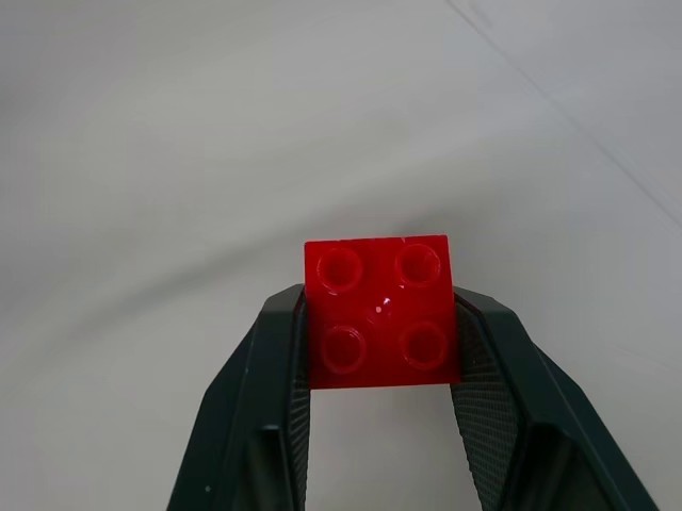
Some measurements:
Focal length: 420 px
camera depth of the surface at (616,187): 7 in
the red cube near (382,311) depth (from camera): 3 in
depth reading for the surface at (544,108): 7 in
camera-nearest of the surface at (660,225) and the surface at (606,465): the surface at (606,465)
the red cube near (382,311)–the surface at (542,111) distance: 6 in
estimated depth of the surface at (417,311): 3 in
point-to-point distance the surface at (606,465)–the surface at (544,108): 7 in
the surface at (542,111) distance to camera: 7 in
